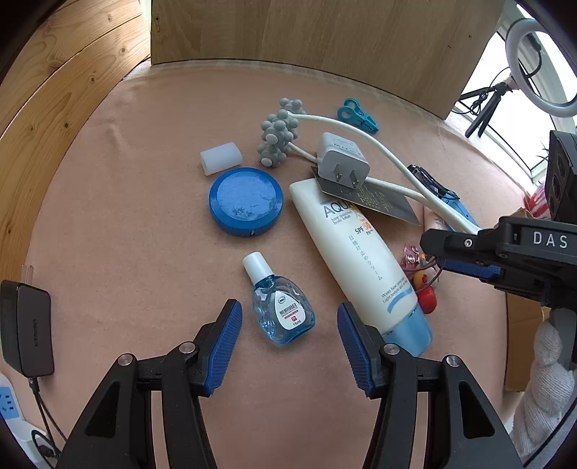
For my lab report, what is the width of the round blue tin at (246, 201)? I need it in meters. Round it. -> About 0.05 m.
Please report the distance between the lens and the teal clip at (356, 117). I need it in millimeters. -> About 206 mm.
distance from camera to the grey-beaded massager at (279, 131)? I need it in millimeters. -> About 132 mm.
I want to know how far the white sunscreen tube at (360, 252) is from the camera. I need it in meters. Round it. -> About 0.13 m.
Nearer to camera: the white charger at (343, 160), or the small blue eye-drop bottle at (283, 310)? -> The small blue eye-drop bottle.
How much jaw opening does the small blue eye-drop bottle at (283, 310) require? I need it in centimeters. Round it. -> About 3 cm.
